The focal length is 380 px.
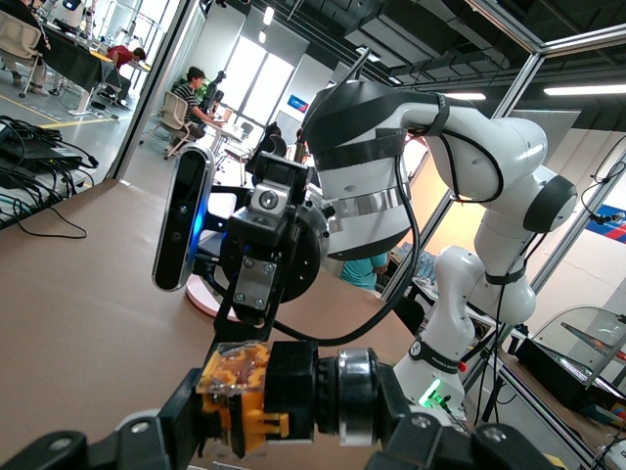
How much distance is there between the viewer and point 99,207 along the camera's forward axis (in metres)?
1.113

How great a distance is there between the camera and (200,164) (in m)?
0.270

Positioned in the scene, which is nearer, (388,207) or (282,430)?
(282,430)

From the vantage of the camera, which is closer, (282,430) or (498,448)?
(498,448)

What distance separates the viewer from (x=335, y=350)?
967mm

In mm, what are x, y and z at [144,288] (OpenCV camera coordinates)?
(-381, 109, 838)

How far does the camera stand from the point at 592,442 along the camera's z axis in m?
1.321

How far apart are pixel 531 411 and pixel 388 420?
68.68 inches

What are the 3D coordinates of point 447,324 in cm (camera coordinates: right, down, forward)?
(31.6, 20.5, 91.0)

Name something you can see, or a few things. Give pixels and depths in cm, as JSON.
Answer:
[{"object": "switch", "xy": [256, 392], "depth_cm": 13.0}]

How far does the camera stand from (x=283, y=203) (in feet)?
0.880

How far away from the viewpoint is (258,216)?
0.872 feet

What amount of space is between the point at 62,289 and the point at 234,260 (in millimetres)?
582

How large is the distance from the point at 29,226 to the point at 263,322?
0.809m

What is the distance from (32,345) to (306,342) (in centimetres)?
58.8

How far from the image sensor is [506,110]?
1448 mm

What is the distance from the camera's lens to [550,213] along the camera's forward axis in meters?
0.562

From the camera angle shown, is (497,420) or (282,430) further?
(497,420)
